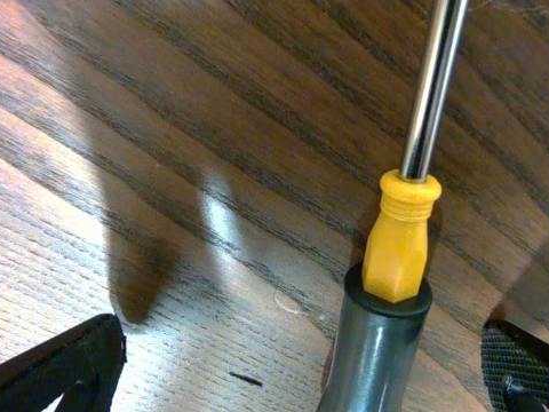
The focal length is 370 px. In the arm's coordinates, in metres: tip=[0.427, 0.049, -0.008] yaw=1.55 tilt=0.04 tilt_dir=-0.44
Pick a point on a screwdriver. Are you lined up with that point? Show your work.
Screwdriver: pixel (388, 295)
Where the gripper would land: (302, 328)
Error right in the image ≈ 0.017 m
Error up in the image ≈ 0.024 m
Image right, in the arm's axes = (cos(yaw), sin(yaw)) = (cos(1.55), sin(1.55)) = (0.021, 1.000)
Image up, in the arm's axes = (-sin(yaw), cos(yaw)) = (-1.000, 0.021)
Move = error right × image right + error up × image up = 0.017 × (0.021, 1.000) + 0.024 × (-1.000, 0.021) = (-0.024, 0.018) m
Goal = tip + move = (0.427, 0.049) + (-0.024, 0.018) = (0.403, 0.067) m
Distance to move = √((-0.024)² + 0.018²) = 0.030 m
Lined up (within 0.02 m)? 0.030 ≥ 0.02, so no
